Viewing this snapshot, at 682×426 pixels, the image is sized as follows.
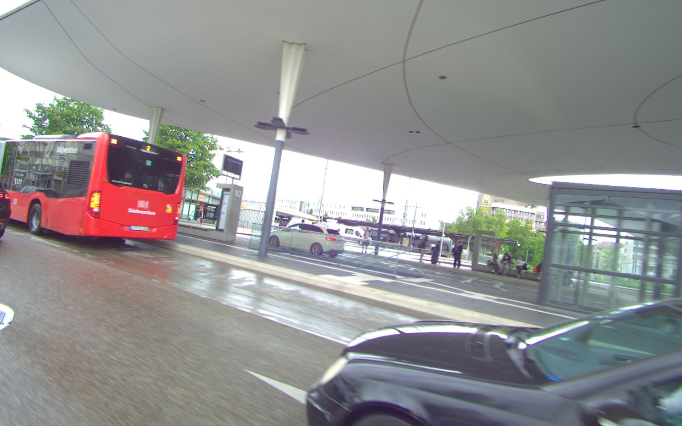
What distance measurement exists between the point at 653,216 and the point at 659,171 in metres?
14.4

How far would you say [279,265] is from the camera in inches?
383

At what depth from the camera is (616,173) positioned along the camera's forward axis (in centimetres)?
2031

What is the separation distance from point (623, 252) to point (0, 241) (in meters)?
16.5

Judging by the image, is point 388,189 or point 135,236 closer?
point 135,236

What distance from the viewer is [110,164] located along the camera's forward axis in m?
9.19

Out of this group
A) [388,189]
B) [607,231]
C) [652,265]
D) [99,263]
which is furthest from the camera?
[388,189]

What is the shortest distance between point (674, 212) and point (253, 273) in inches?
404

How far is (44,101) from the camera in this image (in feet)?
117

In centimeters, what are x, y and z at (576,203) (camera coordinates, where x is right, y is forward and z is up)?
(703, 1054, 56)

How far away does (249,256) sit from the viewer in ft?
35.7

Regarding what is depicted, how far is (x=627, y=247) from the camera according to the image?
9825 mm

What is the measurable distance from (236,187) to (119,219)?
6.52 metres

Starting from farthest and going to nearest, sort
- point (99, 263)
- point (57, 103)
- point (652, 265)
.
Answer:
point (57, 103) > point (652, 265) > point (99, 263)

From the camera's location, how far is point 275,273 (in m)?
9.13

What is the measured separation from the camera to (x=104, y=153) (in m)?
9.03

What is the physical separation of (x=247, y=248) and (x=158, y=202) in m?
4.69

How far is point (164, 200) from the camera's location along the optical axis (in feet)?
34.5

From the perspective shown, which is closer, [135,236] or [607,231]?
[607,231]

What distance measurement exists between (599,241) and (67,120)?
1781 inches

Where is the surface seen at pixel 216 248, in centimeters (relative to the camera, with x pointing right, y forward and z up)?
(-432, 1197, -85)

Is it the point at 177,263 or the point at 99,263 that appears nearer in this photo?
the point at 99,263

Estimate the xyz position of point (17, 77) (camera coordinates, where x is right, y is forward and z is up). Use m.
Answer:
(-19.95, 21.49, 8.57)
